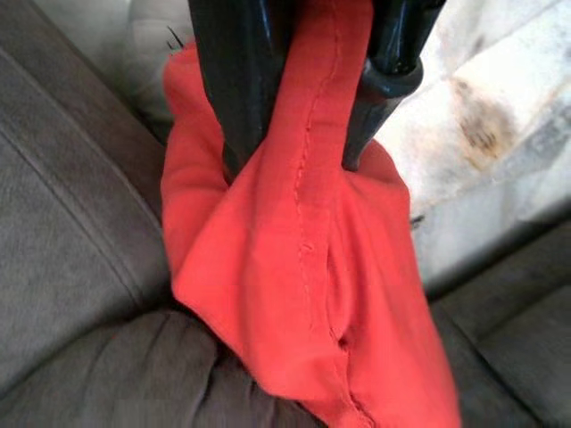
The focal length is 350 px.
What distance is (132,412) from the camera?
16.5 centimetres

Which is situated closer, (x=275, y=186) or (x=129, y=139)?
(x=275, y=186)

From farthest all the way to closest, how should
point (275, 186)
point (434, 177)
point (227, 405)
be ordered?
point (434, 177)
point (227, 405)
point (275, 186)

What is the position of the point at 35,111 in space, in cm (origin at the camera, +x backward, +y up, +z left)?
(-19.8, 5.8, 14.4)

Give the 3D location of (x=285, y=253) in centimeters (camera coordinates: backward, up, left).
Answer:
(-6.6, -0.8, 0.1)

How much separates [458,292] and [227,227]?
3.028 feet

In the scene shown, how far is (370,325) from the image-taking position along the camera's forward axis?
0.082 meters

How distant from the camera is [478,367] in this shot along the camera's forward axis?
0.747 meters

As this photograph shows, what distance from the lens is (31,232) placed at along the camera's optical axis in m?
0.185

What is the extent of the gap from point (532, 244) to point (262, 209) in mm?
995

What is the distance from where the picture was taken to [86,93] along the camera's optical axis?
249mm

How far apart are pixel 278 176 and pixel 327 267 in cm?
2.2

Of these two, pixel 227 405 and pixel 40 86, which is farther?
pixel 40 86

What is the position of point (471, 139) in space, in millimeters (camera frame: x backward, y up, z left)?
(-754, 157, -388)

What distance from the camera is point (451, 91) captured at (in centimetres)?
67.9

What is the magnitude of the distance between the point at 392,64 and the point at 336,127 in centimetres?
1.4

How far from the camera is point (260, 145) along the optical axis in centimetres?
6.5

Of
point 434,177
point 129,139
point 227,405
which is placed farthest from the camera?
point 434,177

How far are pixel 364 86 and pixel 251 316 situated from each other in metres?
0.051

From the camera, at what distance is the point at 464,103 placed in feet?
2.302

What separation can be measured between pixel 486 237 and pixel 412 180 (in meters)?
0.329

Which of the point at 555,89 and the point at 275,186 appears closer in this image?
the point at 275,186

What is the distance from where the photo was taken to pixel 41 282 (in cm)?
19.1
